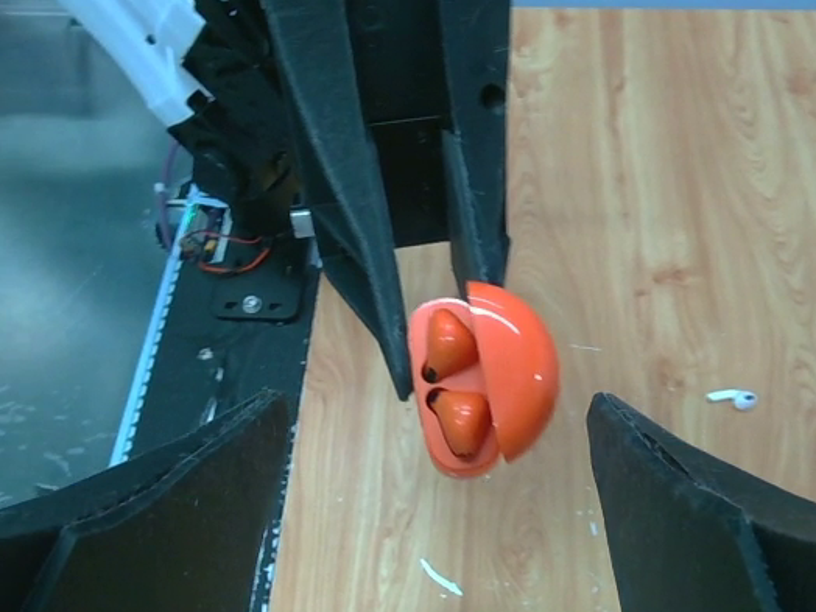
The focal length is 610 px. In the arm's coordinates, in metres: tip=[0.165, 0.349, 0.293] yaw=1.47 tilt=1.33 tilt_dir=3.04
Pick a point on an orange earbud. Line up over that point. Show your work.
Orange earbud: at (452, 348)
Going straight down, the gripper lands at: (437, 416)
Error right in the picture ≈ 0.004 m
Error up in the picture ≈ 0.017 m
Picture right, in the arm's axes = (cos(yaw), sin(yaw)) = (cos(1.47), sin(1.47)) = (0.101, 0.995)
Picture up, in the arm's axes = (-sin(yaw), cos(yaw)) = (-0.995, 0.101)
Move = error right × picture right + error up × picture up = 0.004 × (0.101, 0.995) + 0.017 × (-0.995, 0.101) = (-0.017, 0.006) m
New position = tip + move = (0.165, 0.349) + (-0.017, 0.006) = (0.148, 0.355) m
Distance to move = √((-0.017)² + 0.006²) = 0.018 m
Lined up before the move (within 0.02 m)? 0.018 < 0.02, so yes
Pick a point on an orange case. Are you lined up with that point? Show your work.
Orange case: at (517, 371)
Going straight down, the gripper lands at: (437, 416)
Error right in the picture ≈ 0.019 m
Error up in the picture ≈ 0.006 m
Picture right, in the arm's axes = (cos(yaw), sin(yaw)) = (cos(1.47), sin(1.47)) = (0.101, 0.995)
Picture up, in the arm's axes = (-sin(yaw), cos(yaw)) = (-0.995, 0.101)
Move = error right × picture right + error up × picture up = 0.019 × (0.101, 0.995) + 0.006 × (-0.995, 0.101) = (-0.004, 0.020) m
New position = tip + move = (0.165, 0.349) + (-0.004, 0.020) = (0.161, 0.369) m
Distance to move = √((-0.004)² + 0.020²) = 0.02040 m
Lined up (within 0.02 m)? 0.02040 ≥ 0.02, so no
